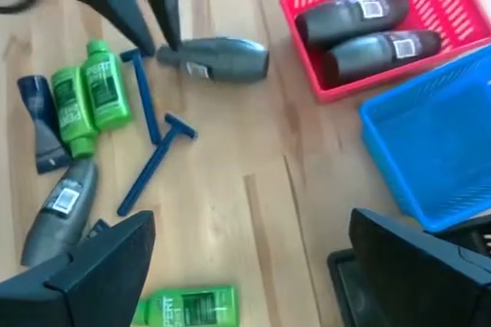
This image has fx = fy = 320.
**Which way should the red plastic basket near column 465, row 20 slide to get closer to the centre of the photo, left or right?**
left

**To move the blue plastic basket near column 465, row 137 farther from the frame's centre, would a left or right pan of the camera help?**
left

